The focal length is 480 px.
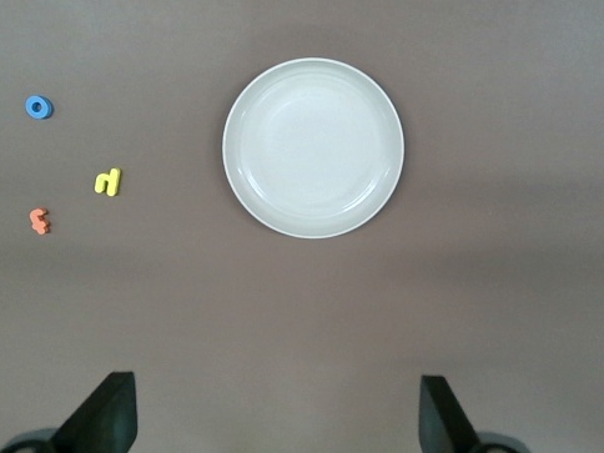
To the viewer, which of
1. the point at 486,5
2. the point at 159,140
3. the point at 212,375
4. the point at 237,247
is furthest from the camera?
the point at 212,375

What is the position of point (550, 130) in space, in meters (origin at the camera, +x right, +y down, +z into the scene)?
(0.281, -0.108, 0.532)

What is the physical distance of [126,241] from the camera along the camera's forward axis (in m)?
0.592

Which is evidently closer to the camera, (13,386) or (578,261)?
(578,261)

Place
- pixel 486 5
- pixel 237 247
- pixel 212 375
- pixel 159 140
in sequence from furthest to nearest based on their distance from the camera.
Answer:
pixel 212 375 > pixel 237 247 > pixel 159 140 > pixel 486 5

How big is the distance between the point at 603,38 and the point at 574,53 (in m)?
0.033

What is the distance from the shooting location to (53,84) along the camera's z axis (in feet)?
1.765

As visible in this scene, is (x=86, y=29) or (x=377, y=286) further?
(x=377, y=286)

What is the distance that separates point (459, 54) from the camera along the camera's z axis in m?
0.512

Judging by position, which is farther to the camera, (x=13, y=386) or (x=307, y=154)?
(x=13, y=386)

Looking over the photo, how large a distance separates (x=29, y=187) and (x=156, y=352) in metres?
0.257

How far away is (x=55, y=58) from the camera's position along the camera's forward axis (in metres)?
0.529

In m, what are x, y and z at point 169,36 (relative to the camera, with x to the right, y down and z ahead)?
(-0.144, -0.206, 0.518)

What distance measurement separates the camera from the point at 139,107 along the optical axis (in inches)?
21.37

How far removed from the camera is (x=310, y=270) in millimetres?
594

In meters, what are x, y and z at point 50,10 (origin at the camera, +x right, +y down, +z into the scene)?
(-0.270, -0.232, 0.514)

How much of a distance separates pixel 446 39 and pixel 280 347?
419 mm

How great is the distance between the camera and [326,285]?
599 mm

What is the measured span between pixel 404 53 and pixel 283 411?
1.569 ft

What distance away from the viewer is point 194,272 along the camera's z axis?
0.601m

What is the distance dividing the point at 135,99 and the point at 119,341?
0.310m

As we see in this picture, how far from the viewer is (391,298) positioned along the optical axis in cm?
60.1

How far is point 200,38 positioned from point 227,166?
0.142m
